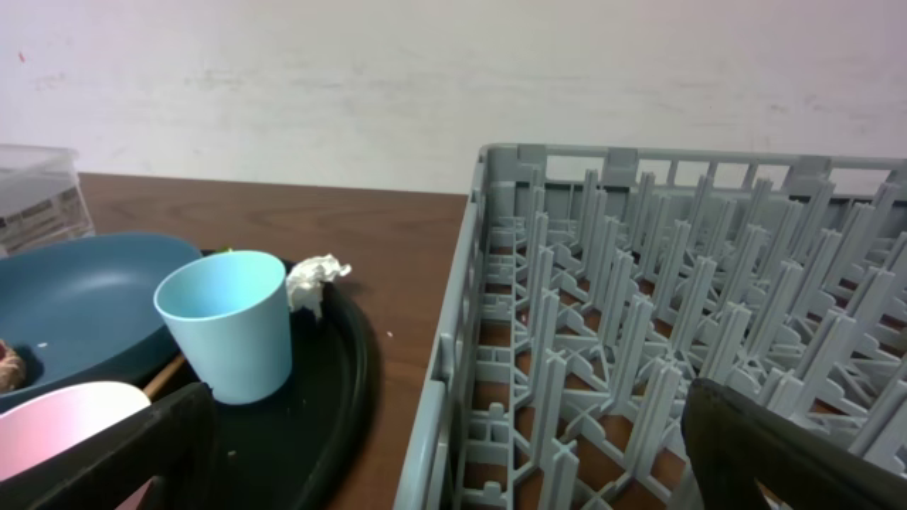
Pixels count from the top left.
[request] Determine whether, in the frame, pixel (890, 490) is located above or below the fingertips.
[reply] Below.
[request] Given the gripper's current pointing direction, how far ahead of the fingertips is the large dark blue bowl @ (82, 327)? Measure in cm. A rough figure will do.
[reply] 24 centimetres.
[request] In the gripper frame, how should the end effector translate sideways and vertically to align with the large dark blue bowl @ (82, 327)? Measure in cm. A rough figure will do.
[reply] Left 30 centimetres, down 14 centimetres.
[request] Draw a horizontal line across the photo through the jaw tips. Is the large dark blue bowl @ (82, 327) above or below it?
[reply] Above.
